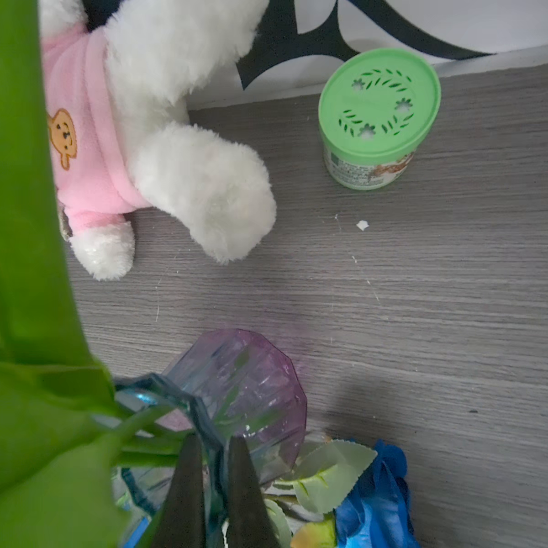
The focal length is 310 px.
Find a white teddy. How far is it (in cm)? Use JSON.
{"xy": [161, 162], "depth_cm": 20.5}
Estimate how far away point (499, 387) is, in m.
0.188
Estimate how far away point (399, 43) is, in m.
0.229
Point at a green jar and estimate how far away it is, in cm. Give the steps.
Pixel: (381, 96)
Edge pixels: (325, 85), (418, 145)
Apparent size = √((418 − 325)² + (145 − 85)²) = 111 px
Real size ≈ 6.7 cm
Depth = focal length × real size ÷ apparent size = 310 × 6.7 ÷ 111 = 18.7 cm
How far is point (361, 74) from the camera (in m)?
0.192
